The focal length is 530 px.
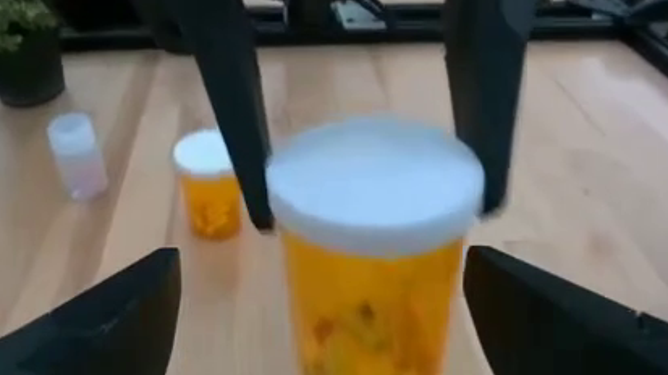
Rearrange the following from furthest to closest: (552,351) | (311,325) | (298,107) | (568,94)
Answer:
(568,94)
(298,107)
(311,325)
(552,351)

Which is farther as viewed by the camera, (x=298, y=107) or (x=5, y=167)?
(x=298, y=107)

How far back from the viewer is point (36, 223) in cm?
36.3

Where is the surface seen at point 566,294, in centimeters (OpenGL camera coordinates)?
(3.5, -1.6, -8.5)

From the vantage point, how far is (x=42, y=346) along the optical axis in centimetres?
6.1

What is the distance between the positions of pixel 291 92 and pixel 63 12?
1.229 feet

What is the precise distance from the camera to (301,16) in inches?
23.09

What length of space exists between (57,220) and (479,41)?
0.349m

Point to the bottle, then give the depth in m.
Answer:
(325, 264), 0.106 m

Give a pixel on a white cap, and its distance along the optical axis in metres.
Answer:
(376, 181), 0.106 metres

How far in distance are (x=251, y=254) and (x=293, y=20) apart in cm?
32.9

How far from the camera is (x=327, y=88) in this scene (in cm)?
53.3

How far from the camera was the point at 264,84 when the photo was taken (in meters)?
0.529

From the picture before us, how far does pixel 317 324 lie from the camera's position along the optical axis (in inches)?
4.70

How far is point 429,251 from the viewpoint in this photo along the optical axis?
0.102m

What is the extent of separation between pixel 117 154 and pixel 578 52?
50.8cm

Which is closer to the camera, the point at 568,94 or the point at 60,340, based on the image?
the point at 60,340

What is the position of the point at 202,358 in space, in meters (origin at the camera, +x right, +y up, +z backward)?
(-0.076, -0.098, -0.297)

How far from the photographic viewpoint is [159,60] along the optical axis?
55.6 cm
